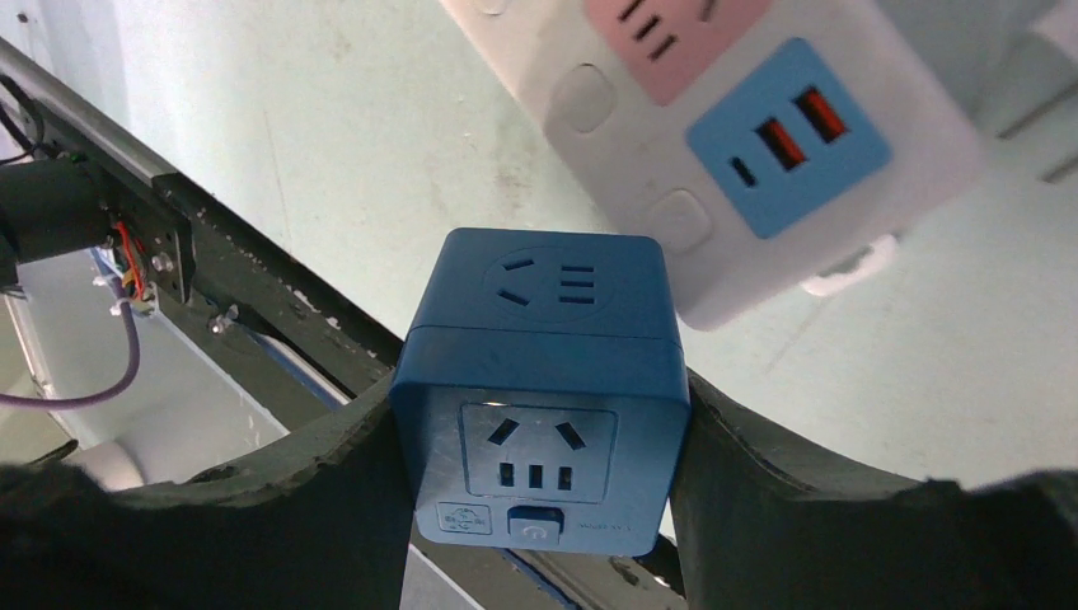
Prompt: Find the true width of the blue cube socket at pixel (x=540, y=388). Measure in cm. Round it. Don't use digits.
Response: six centimetres

